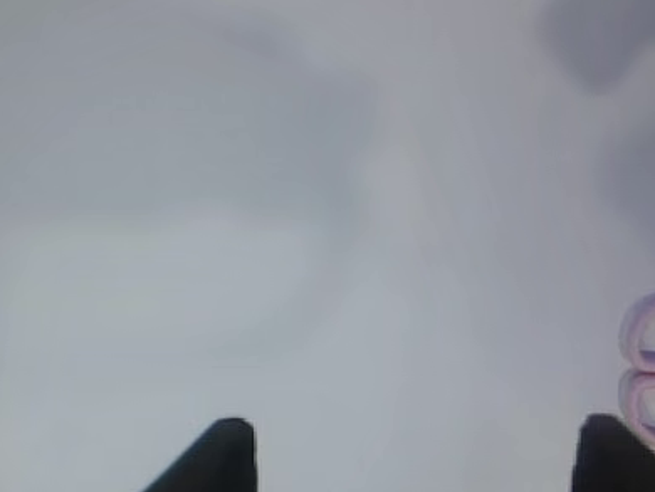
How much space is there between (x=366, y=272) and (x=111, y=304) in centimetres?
9.0

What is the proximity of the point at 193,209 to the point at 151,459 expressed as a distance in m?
0.09

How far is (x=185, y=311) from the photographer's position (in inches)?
11.67

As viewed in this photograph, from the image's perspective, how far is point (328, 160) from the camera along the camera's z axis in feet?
0.95

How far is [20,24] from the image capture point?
0.29 m

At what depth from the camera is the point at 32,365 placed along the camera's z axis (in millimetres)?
300

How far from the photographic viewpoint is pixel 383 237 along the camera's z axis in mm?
291

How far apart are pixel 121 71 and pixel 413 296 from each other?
12.8 centimetres

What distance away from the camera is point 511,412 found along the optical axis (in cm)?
29.2

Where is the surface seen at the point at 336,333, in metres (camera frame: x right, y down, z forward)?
(0.003, 0.031, 0.294)

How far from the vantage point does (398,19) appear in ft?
0.94

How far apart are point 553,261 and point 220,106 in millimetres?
129

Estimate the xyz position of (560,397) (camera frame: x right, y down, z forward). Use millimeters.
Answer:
(84, 54, 291)

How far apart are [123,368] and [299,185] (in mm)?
89

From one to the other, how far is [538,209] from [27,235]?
178mm

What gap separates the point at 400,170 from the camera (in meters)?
0.29

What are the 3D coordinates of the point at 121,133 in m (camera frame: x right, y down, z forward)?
(-0.071, -0.039, 0.295)

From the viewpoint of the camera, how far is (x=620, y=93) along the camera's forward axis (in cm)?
28.4
